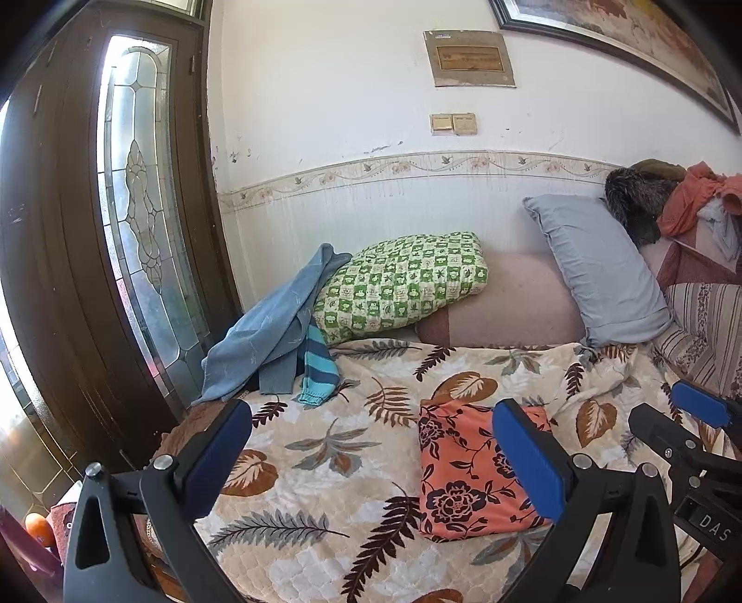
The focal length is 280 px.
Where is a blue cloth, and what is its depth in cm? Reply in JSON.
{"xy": [264, 340], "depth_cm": 68.2}
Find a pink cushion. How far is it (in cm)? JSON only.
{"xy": [524, 306], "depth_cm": 77.2}
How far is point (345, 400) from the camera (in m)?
0.627
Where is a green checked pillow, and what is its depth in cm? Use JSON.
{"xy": [395, 283], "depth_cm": 78.6}
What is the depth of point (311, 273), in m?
0.820
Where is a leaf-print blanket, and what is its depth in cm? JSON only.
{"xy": [315, 516], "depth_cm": 36.3}
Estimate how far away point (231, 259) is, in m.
1.219
